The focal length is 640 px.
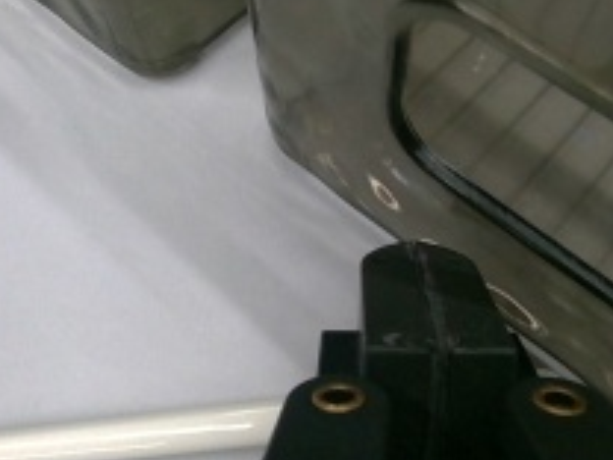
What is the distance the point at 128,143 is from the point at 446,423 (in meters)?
0.093

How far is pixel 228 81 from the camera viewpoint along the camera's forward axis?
14.2 cm

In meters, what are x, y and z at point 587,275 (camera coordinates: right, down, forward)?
(0.039, 0.006, 0.086)

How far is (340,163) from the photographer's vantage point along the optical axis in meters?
0.116

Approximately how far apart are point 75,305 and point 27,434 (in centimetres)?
2.4

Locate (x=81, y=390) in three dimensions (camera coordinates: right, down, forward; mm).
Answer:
(-39, 28, 113)

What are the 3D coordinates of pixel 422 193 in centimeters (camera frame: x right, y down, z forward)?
(1.9, -0.6, 10.2)

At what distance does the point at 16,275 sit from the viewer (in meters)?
0.124

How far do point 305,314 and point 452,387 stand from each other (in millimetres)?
50

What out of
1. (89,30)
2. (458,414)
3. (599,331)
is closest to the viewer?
(458,414)

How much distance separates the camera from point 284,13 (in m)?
0.095

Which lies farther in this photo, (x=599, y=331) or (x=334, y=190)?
(x=334, y=190)

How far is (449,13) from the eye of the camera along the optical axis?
7.0 centimetres

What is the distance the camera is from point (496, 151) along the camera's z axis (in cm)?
13.1

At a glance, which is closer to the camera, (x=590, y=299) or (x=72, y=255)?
(x=590, y=299)

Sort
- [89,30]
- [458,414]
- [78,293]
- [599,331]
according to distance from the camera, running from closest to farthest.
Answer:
[458,414]
[599,331]
[78,293]
[89,30]

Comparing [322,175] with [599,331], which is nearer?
[599,331]

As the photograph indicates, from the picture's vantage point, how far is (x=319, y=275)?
12.0 cm

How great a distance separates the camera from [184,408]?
0.110 meters

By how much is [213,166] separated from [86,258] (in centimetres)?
3.0

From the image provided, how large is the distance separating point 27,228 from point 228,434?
5.7 cm

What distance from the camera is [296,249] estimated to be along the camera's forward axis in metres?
0.123

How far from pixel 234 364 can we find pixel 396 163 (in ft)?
0.148
